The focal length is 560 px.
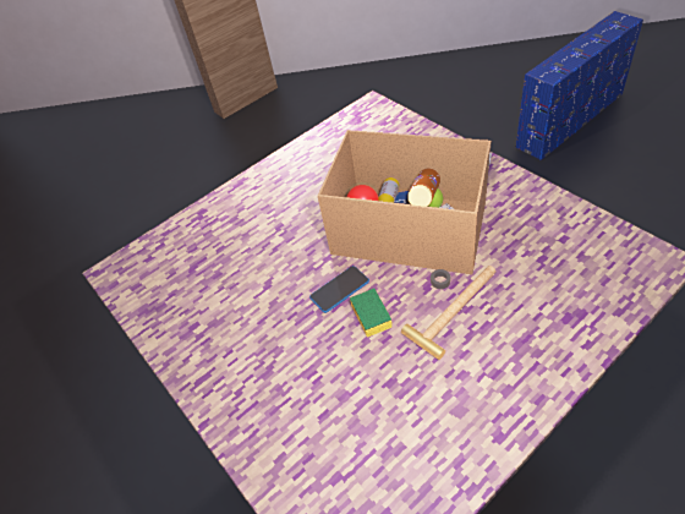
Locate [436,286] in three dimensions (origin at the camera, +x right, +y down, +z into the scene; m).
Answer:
(0.234, 0.074, 1.387)

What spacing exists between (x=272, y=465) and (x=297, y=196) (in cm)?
80.4

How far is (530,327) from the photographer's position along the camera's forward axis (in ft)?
4.22

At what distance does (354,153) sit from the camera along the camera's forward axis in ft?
5.08

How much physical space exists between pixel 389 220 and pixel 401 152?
0.840ft

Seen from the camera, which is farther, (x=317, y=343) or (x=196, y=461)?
(x=196, y=461)

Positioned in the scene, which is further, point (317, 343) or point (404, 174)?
point (404, 174)

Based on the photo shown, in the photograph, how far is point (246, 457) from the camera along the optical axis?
3.867 feet

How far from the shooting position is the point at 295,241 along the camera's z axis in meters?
1.56

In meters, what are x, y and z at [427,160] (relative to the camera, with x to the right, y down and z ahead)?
(0.230, -0.260, 1.494)

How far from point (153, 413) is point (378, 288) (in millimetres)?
1355

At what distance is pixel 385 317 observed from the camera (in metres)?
1.31

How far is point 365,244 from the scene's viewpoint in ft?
4.70

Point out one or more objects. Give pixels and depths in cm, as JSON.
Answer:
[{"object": "hammer", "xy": [447, 316], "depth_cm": 130.7}, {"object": "jar", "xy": [425, 187], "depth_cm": 133.5}, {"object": "sponge", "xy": [371, 312], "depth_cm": 132.7}, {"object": "phone", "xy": [339, 289], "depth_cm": 142.0}]

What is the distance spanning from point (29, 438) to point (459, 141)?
208.2cm

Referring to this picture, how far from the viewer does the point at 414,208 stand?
1283 millimetres

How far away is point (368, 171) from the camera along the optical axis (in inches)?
62.51

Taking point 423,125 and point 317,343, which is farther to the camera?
point 423,125
